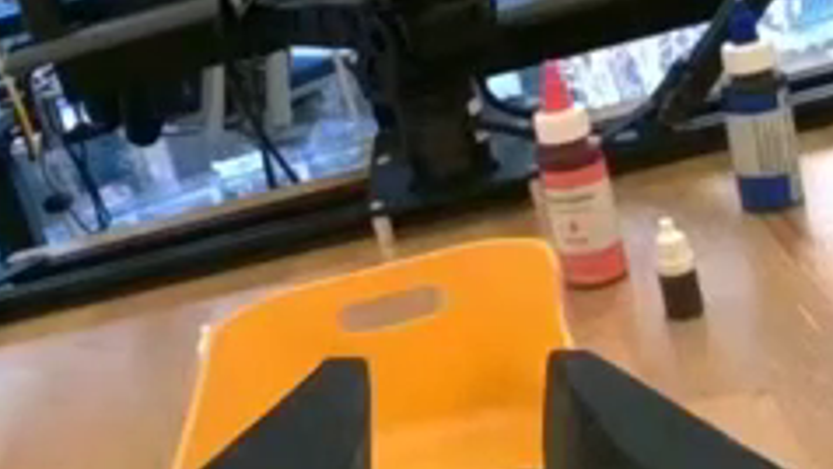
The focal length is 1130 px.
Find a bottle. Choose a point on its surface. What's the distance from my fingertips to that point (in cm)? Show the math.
Where the fingertips would meet: at (465, 415), depth ≈ 11.0 cm
Bottle: at (572, 166), depth ≈ 64.3 cm
Ahead = object depth - fingertip depth = 64.3 - 11.0 = 53.3 cm
Right of the fingertips ≈ 11.0 cm
Down from the fingertips ≈ -4.8 cm
Total distance = sqrt(ahead^2 + right^2 + down^2) = sqrt(53.3^2 + 11.0^2 + (-4.8)^2) = 54.6 cm
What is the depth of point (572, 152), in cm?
64.0
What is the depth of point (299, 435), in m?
0.09
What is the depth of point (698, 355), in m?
0.56
